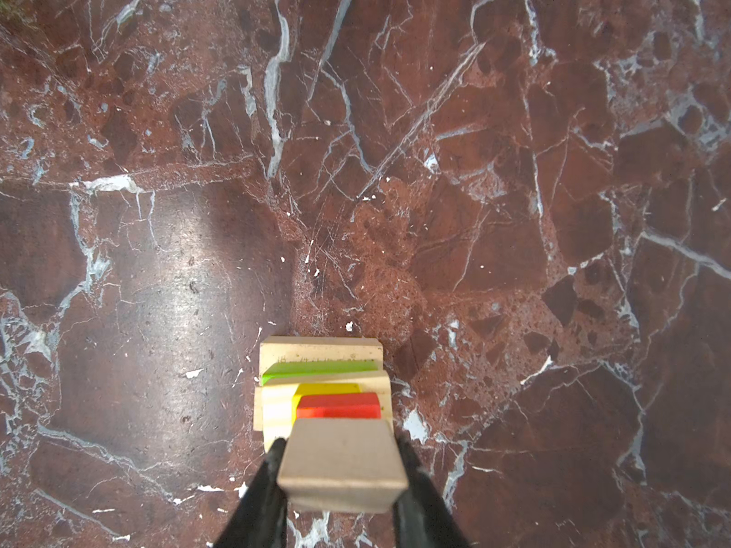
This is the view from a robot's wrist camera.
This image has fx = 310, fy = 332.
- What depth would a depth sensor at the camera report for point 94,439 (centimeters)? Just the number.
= 19.8
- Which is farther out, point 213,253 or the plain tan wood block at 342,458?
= point 213,253
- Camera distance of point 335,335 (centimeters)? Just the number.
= 21.7
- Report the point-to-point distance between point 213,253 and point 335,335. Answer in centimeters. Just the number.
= 10.3
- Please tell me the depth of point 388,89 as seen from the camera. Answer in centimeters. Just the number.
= 22.9
